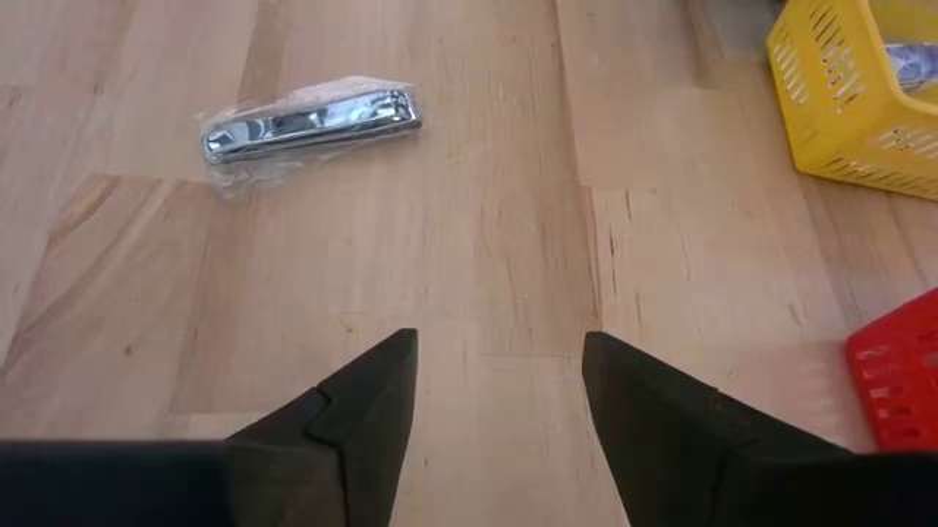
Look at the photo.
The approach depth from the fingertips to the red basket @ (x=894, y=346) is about 5.2 centimeters.
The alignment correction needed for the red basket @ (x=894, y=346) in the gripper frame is 14.3 centimeters to the right and 3.0 centimeters down.
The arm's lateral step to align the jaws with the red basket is 14.3 centimeters to the right.
